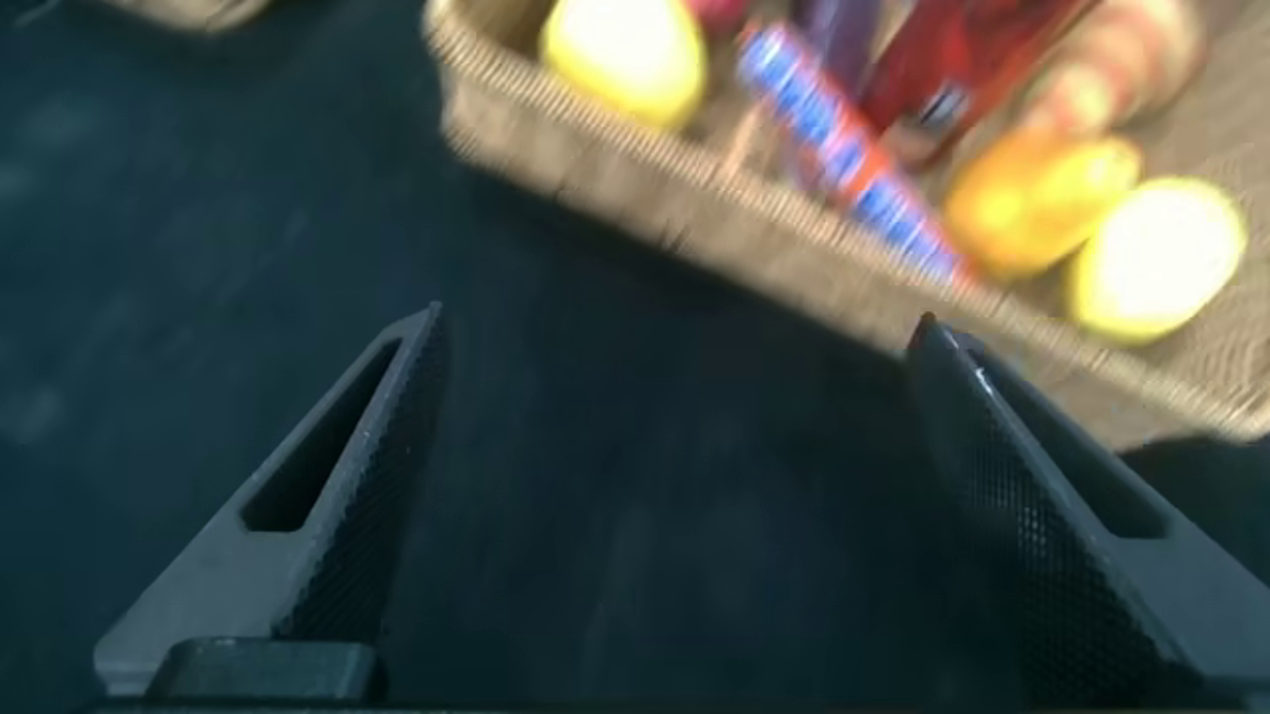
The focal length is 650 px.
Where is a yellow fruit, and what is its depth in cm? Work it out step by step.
Location: (624, 46)
Endpoints: (546, 64), (705, 64)
Apparent span = 705 - 546 = 159 px
Actual span: about 7.3 cm
Distance from the camera = focal length * actual span / apparent span = 650 * 7.3 / 159 = 29.8 cm
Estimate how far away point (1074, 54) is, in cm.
33.2
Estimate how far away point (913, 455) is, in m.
0.313
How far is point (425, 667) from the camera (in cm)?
25.8
